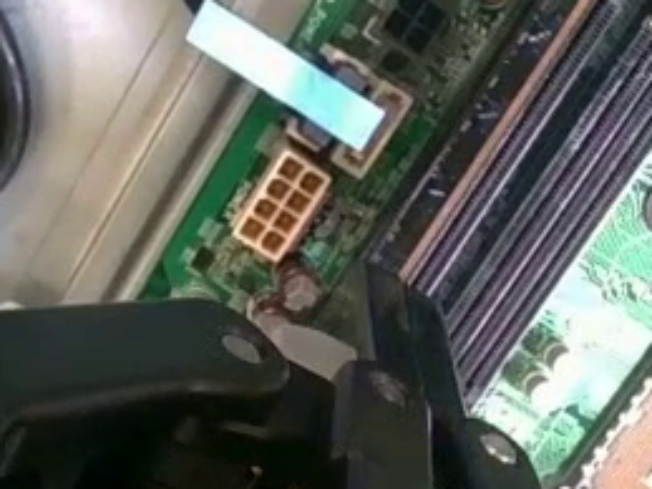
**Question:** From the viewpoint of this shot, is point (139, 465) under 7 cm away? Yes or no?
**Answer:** no

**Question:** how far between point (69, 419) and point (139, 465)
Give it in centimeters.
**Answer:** 1.9 cm

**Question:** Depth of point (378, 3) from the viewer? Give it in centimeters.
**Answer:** 18.3 cm

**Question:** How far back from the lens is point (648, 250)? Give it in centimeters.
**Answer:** 19.7 cm

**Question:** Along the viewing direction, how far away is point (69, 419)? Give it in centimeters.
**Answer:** 8.8 cm

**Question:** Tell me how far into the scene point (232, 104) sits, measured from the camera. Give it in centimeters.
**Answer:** 19.4 cm

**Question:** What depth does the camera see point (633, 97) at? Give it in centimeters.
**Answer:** 18.5 cm

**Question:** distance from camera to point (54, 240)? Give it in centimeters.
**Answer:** 20.1 cm

